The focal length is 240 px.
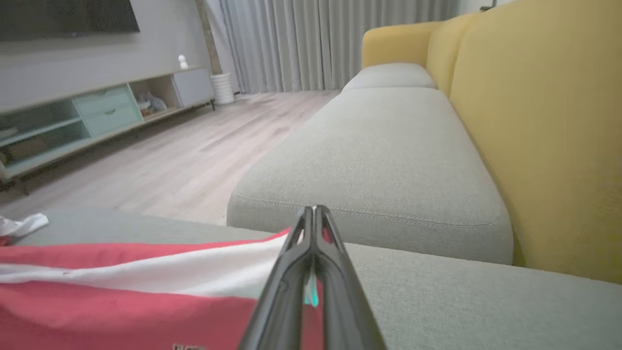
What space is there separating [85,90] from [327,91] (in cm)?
253.9

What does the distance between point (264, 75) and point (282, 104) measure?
109.7 cm

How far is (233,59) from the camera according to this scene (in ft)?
11.710

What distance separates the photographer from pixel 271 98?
3208 mm

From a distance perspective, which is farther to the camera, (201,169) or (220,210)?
(201,169)

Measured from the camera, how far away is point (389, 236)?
16.00 inches

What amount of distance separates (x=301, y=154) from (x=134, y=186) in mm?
1263

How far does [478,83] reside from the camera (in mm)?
756

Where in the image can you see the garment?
(121, 297)

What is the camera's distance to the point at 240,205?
0.508 meters

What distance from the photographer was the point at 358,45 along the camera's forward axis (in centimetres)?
302.1

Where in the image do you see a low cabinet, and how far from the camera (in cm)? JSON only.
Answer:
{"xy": [73, 122], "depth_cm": 160.9}

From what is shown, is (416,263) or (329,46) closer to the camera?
(416,263)

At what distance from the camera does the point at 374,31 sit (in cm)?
229.2

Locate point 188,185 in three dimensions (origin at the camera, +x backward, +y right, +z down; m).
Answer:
(-1.303, -0.673, -0.047)

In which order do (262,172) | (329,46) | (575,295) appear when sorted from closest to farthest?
(575,295) < (262,172) < (329,46)

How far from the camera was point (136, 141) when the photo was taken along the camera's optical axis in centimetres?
216.0

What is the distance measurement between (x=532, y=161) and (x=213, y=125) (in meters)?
2.441

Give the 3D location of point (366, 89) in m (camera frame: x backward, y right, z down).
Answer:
(-1.220, 0.283, -0.537)
